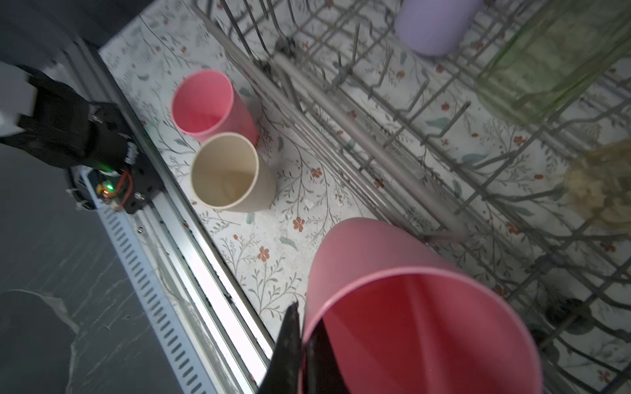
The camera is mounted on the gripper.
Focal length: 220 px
Find the distance between the surface at (527, 145) and the camera.
A: 0.266m
B: 0.529m
-> A
Measure the surface at (219, 278) to the surface at (115, 258), straight line.
A: 0.082m
B: 0.037m
C: 0.017m
D: 0.177m
-> D
Distance, the surface at (502, 201) to the surface at (527, 145)?
A: 0.068m
B: 0.133m
-> A
Is the surface at (297, 41) or the surface at (217, 79) the nearer one?
A: the surface at (297, 41)
B: the surface at (217, 79)
-> B
